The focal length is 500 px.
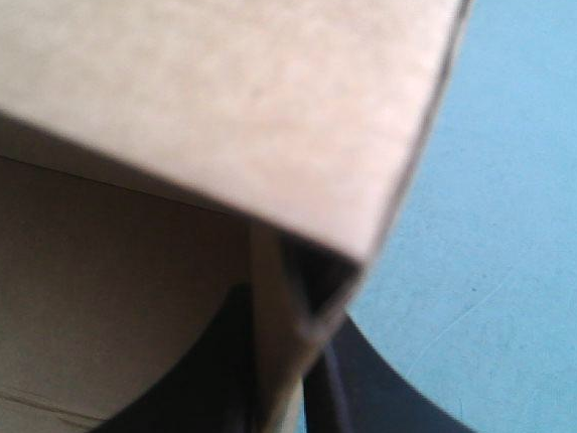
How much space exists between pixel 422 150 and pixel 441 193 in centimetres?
2.5

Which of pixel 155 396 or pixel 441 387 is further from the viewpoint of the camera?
pixel 441 387

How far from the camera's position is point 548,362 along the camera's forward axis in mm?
234

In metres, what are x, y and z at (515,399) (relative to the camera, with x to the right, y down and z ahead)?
(0.098, 0.079, 0.224)

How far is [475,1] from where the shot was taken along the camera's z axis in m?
0.34

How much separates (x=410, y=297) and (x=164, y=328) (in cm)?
11.3

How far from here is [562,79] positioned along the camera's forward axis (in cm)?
31.7

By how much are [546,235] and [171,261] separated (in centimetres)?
19.0

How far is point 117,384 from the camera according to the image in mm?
201

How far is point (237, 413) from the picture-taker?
0.233 feet

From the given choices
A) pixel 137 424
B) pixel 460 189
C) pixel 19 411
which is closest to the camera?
pixel 137 424

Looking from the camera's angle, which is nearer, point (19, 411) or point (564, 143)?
point (19, 411)

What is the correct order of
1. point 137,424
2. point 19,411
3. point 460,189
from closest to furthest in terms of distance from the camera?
point 137,424, point 19,411, point 460,189

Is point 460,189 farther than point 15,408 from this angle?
Yes

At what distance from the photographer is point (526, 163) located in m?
0.28

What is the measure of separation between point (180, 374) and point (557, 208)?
252 mm

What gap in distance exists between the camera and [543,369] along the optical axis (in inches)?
9.13

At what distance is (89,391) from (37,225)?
75 millimetres

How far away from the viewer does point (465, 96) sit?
0.30 m

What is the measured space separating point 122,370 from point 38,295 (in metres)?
0.05

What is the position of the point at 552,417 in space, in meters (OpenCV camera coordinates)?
(0.113, 0.086, 0.223)

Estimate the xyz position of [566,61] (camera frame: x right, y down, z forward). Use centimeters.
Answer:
(18.0, -10.1, 32.5)

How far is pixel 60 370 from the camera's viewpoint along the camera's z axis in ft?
0.66
